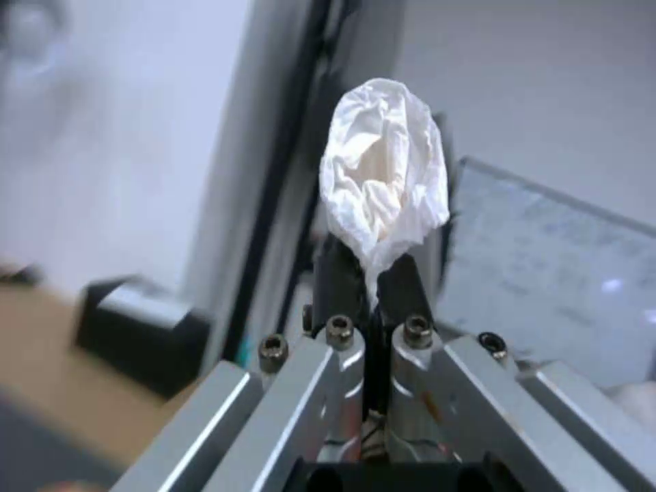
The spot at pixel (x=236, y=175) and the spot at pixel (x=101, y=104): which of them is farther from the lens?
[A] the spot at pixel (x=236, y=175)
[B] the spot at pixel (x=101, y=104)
[A] the spot at pixel (x=236, y=175)
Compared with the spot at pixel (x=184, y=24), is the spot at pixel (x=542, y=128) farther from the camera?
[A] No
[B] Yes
[B] Yes
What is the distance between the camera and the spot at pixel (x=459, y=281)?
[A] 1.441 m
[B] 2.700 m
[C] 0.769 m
[B] 2.700 m
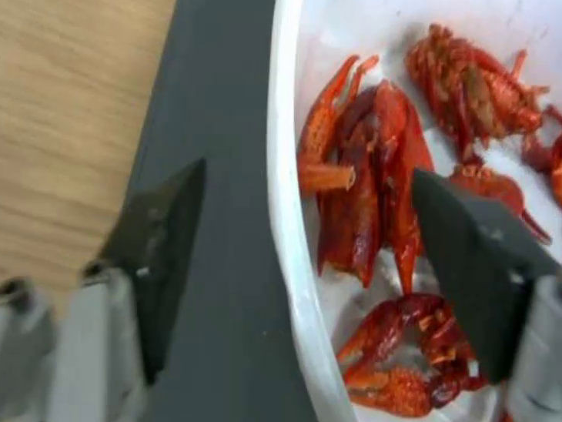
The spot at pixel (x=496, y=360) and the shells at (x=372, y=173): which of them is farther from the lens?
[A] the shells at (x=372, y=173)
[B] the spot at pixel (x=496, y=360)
[A] the shells at (x=372, y=173)
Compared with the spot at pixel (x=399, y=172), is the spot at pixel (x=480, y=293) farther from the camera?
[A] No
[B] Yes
[A] No
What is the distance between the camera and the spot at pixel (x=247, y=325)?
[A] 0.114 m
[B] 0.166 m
[B] 0.166 m
